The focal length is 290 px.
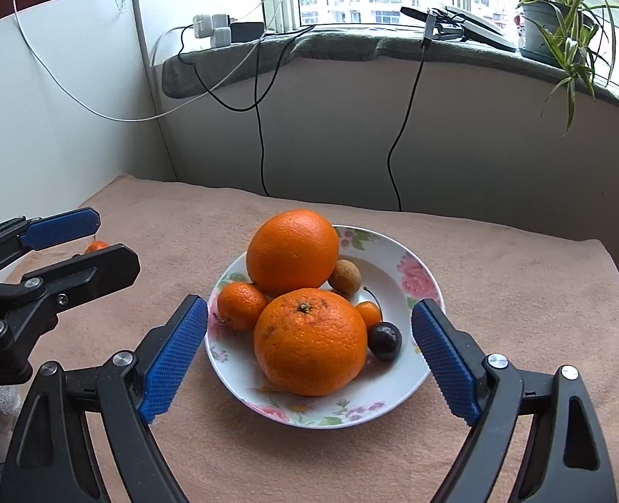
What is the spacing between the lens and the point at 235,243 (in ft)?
1.017

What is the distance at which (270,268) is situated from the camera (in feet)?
0.656

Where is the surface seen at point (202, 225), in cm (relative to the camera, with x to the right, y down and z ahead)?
(-13.0, -3.0, 33.5)

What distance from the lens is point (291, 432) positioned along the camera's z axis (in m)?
0.165

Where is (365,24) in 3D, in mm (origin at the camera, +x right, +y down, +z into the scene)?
(224, -883, 858)

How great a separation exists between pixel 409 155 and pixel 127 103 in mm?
536

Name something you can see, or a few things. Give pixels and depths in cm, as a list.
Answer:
- tan longan (346,277): 23.1 cm
- floral bowl (418,264): 22.4 cm
- dark cherry (384,340): 18.2 cm
- mandarin (241,305): 18.9 cm

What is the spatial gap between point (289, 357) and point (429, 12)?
18.00 inches

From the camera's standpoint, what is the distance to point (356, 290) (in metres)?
0.236

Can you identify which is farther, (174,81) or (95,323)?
(174,81)

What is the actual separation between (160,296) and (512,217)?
0.527 meters

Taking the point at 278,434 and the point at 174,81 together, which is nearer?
the point at 278,434

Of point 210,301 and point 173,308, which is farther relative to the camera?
point 173,308

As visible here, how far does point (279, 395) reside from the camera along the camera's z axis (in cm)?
17.0

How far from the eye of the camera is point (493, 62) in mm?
268

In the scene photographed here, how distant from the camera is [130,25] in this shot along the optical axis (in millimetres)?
352

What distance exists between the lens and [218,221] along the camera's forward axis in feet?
1.108

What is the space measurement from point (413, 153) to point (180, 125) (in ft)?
1.478
